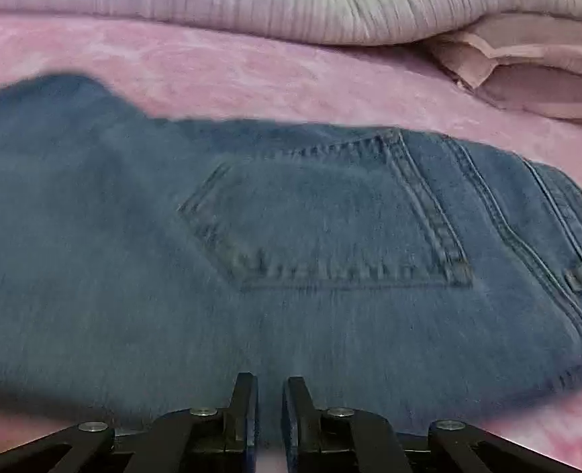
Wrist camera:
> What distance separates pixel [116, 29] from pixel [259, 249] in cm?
60.3 centimetres
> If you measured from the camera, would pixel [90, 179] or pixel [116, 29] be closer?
pixel [90, 179]
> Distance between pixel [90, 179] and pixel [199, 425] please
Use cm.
18.8 centimetres
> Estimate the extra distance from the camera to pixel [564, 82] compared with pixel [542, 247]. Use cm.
57.1 centimetres
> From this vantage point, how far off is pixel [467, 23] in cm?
80.5 centimetres
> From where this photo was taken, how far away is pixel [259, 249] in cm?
21.3 centimetres
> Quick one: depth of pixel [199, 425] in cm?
9.1 centimetres
